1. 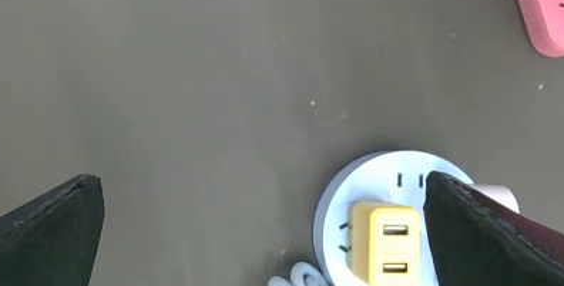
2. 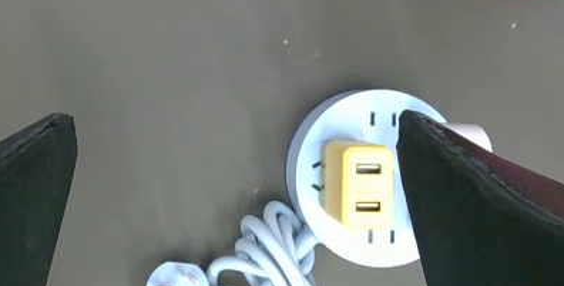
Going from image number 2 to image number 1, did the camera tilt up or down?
up

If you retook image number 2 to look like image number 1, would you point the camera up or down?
up

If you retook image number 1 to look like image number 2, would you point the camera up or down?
down

